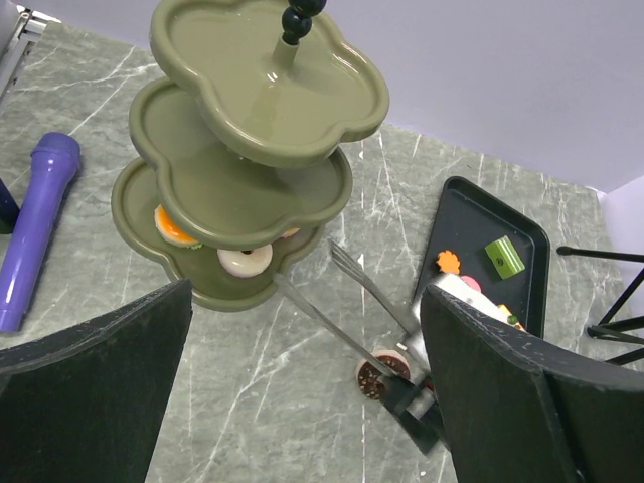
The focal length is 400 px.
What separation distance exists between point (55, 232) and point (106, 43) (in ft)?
1.03

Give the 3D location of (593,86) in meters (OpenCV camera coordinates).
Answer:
(0.456, -0.264, 0.651)

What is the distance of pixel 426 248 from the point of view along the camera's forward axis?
2.137ft

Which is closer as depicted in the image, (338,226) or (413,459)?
(413,459)

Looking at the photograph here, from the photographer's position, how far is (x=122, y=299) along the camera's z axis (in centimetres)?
45.8

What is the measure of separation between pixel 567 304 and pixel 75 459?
0.82 meters

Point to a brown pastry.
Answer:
[374,372]

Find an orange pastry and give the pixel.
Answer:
(174, 226)

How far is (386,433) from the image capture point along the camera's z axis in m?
0.51

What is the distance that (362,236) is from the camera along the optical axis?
2.016 feet

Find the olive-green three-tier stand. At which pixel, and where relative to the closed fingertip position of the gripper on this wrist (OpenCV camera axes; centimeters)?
(253, 101), offset (-4.7, -13.0, 15.8)

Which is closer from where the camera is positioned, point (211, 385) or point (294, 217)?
point (294, 217)

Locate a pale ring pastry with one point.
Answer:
(245, 261)

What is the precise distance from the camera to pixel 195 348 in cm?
46.6

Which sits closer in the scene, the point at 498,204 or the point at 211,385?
the point at 211,385

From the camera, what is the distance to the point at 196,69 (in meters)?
0.29

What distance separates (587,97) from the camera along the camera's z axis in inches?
26.41

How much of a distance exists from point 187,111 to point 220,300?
0.22m

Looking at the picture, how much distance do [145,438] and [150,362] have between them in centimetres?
2.1

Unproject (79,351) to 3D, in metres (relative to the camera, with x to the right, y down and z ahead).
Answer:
(-0.050, 0.022, 0.081)

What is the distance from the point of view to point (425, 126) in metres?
0.75
